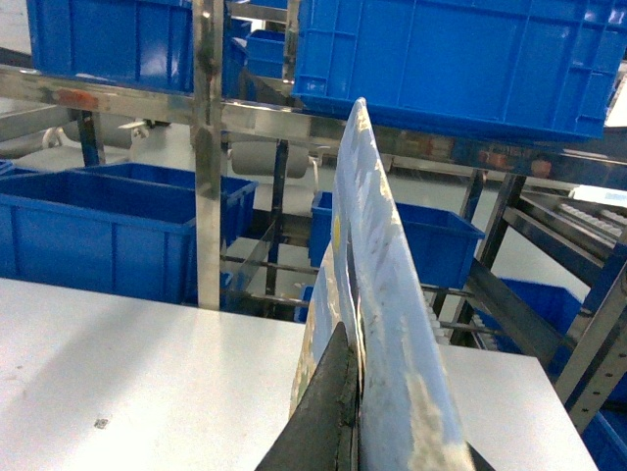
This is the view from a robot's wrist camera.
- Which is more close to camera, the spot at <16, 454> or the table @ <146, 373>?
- the spot at <16, 454>
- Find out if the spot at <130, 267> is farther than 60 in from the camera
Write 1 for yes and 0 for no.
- 0
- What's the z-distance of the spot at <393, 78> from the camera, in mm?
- 492 mm
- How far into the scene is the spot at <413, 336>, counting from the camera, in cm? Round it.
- 7 cm
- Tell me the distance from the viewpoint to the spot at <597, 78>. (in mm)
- 488 mm
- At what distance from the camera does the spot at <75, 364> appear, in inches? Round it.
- 21 in
